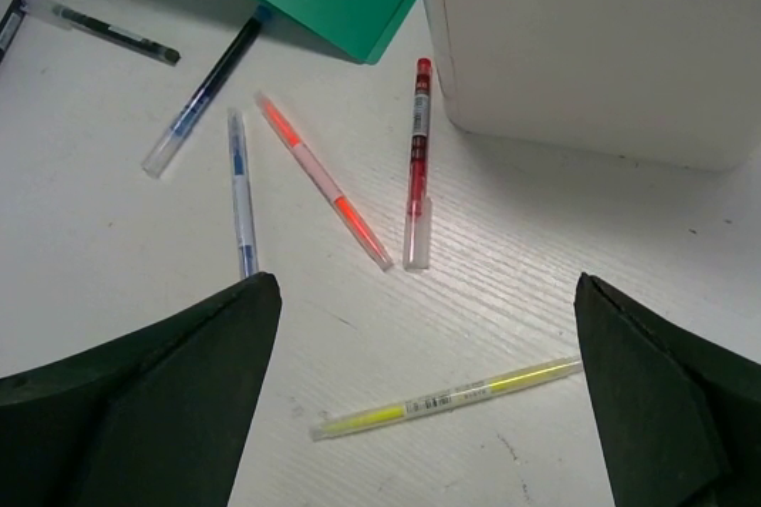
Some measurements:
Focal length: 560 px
(1) If you guide a person sharing the camera's view toward the blue pen at (167, 147) by clock directions, with 12 straight ahead, is it closer to 9 o'clock or 3 o'clock?
Solution: 9 o'clock.
(2) If the orange pen at (273, 117) started tipping sideways toward the yellow pen at (527, 378), which side of the orange pen at (273, 117), left or right as the camera sees it, would need a brace?
Solution: Right.
(3) If the blue pen at (167, 147) should be pushed toward the yellow pen at (527, 378), do the fingers go on its right or left side in the camera image?
Solution: Left.
(4) Does a band rising from the image's bottom edge touch the red pen at (416, 254) before it touches the yellow pen at (527, 378)?
Solution: No.
(5) If the items were listed from top to bottom as they appear in the image, would the orange pen at (273, 117) come before the yellow pen at (527, 378)?
Solution: Yes.
(6) After a 90-degree counterclockwise rotation of the image, is the red pen at (416, 254) positioned below or above the orange pen at (273, 117)?
Solution: Above.
